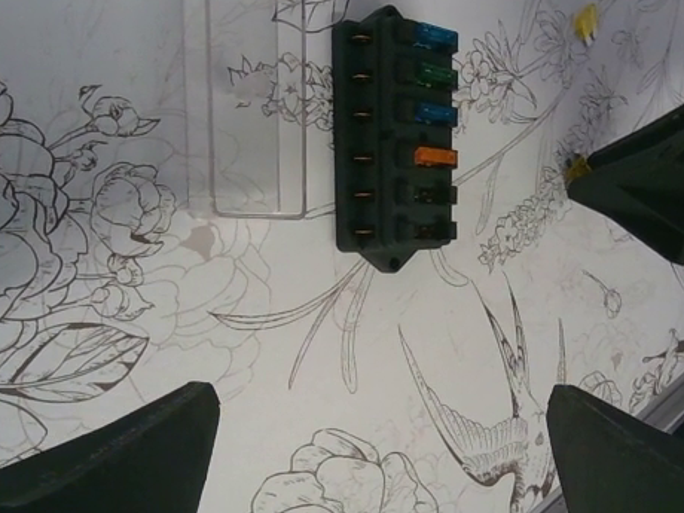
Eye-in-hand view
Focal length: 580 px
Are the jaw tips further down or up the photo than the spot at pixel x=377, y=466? Up.
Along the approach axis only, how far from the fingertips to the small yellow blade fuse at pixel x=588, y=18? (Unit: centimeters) 27.6 centimeters.
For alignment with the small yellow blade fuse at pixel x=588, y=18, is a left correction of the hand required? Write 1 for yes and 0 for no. 0
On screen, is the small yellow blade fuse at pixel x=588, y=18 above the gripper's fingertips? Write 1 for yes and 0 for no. 1.
